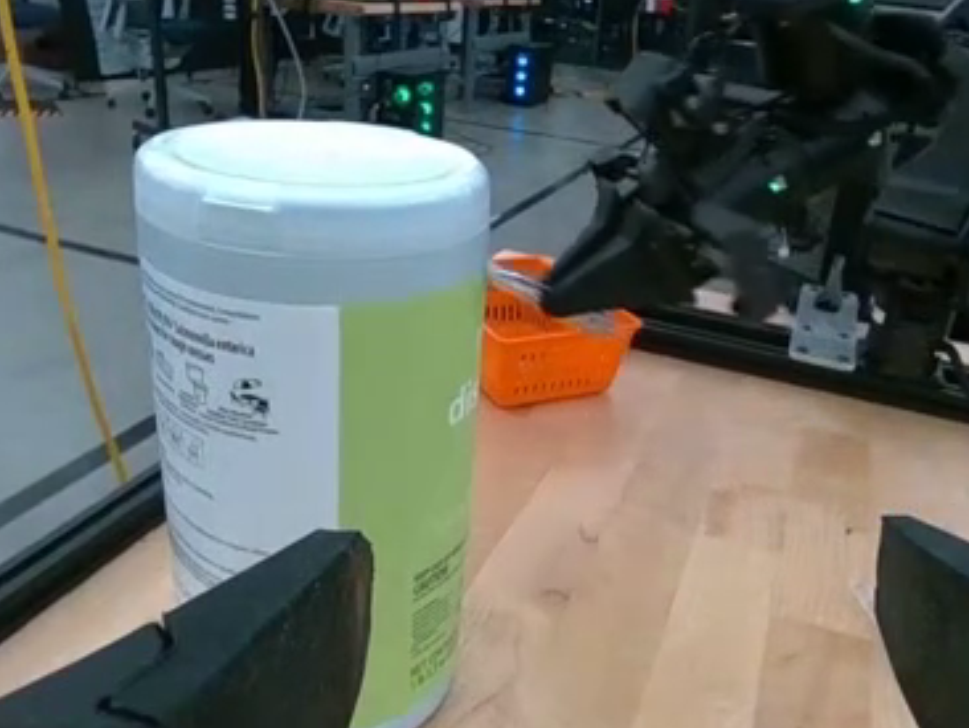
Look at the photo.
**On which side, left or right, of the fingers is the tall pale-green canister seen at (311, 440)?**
It's left for the tall pale-green canister seen at (311, 440).

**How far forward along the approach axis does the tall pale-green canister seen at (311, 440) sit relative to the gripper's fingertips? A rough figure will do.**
13 centimetres from the fingertips.

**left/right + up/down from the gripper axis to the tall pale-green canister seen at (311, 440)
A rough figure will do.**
In gripper coordinates, pointing the fingers straight at the tall pale-green canister seen at (311, 440) calls for a shift of 8 centimetres left and 4 centimetres down.

